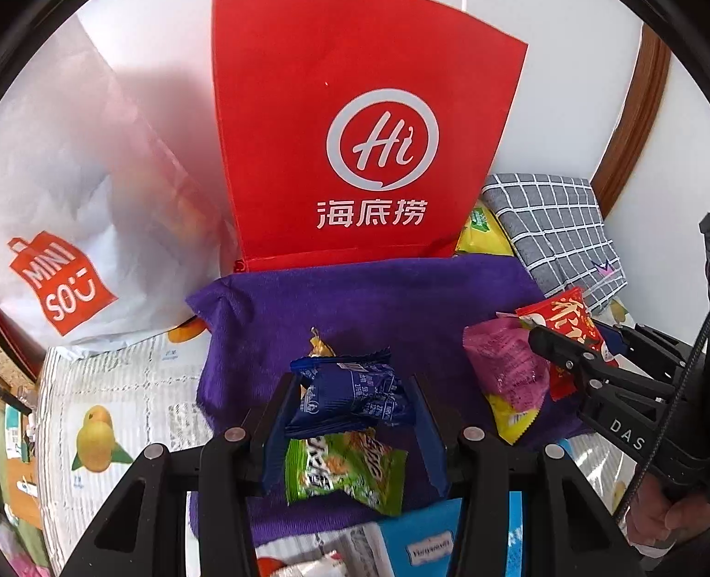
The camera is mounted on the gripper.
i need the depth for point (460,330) Somewhere near 26.8 cm.
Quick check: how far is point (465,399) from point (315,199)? They're about 20.7 cm apart.
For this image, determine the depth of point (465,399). Close to 21.9 cm.
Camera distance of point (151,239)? The camera is 15.9 cm from point (151,239).
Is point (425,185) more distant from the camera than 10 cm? yes
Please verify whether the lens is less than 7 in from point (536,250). no
